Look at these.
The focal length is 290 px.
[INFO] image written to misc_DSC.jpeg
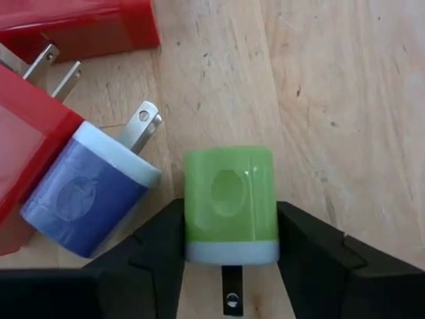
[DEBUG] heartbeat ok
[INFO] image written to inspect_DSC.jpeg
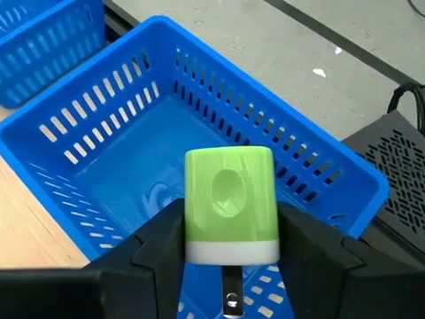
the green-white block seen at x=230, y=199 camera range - 8.0 cm.
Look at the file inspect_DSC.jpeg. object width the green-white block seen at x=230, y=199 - 2.6 cm.
